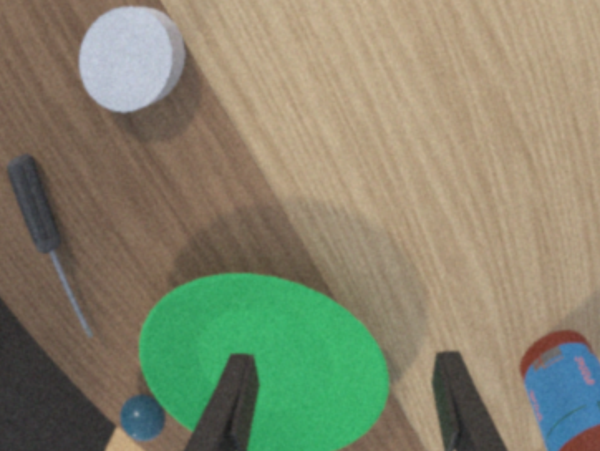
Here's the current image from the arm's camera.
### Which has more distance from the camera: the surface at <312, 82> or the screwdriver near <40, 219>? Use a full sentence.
Ranking the screwdriver near <40, 219> and the surface at <312, 82> by depth, the farther comes out as the screwdriver near <40, 219>.

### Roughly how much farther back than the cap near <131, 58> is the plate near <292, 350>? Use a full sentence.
Measured from the camera, the plate near <292, 350> sits behind the cap near <131, 58> by 0.084 m.

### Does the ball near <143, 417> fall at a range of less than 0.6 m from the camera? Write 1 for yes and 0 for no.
1

